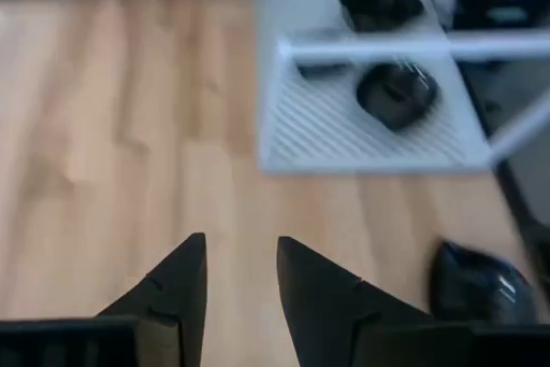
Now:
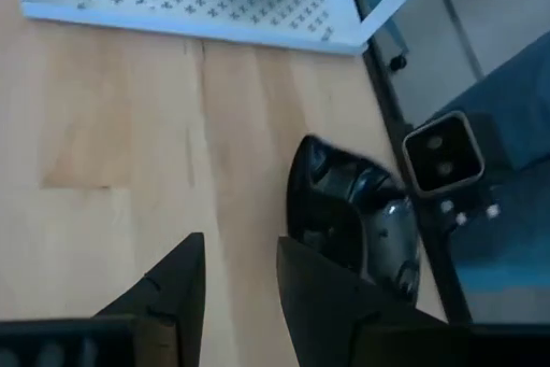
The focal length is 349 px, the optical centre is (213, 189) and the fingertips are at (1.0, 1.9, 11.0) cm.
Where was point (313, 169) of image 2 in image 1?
[451, 262]
